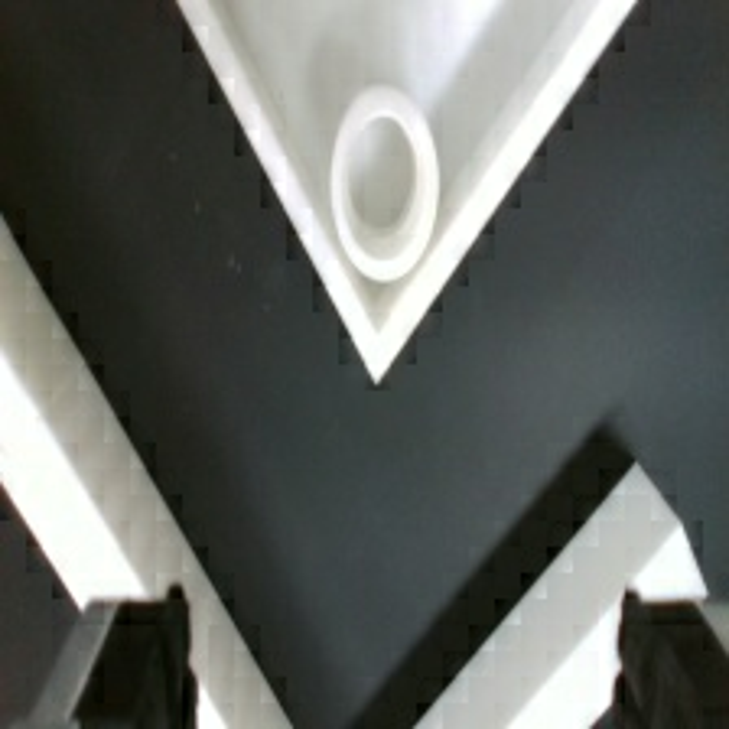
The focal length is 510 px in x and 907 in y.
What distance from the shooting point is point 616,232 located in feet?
0.623

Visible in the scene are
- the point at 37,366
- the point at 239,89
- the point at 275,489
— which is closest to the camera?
the point at 239,89

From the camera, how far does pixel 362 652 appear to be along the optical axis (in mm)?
212

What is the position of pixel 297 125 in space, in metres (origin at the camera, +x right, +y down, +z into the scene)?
(-0.025, -0.045, 0.176)

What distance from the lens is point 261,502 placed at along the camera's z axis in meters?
0.201

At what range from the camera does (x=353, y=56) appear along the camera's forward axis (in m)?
0.173

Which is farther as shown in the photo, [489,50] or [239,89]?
[489,50]

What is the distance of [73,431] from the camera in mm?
176

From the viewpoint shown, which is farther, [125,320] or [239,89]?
[125,320]

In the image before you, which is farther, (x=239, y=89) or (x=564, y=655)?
(x=564, y=655)

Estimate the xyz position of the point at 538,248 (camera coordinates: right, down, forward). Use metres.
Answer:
(0.062, -0.023, 0.190)

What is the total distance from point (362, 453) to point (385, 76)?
79mm

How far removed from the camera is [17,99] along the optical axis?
0.571 feet

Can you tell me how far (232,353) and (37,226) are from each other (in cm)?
7.1

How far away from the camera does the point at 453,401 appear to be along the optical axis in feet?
0.647

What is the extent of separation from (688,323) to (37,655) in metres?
0.269

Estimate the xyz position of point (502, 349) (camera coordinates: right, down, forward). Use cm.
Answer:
(5.1, -0.2, 19.5)

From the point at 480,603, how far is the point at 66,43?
19.0 centimetres

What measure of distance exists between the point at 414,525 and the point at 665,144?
0.121 metres

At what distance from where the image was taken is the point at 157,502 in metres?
0.197

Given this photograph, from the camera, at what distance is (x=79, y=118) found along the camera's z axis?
0.176 m

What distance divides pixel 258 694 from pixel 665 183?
0.188 meters

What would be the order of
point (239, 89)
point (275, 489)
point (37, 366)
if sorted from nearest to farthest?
point (239, 89) < point (37, 366) < point (275, 489)
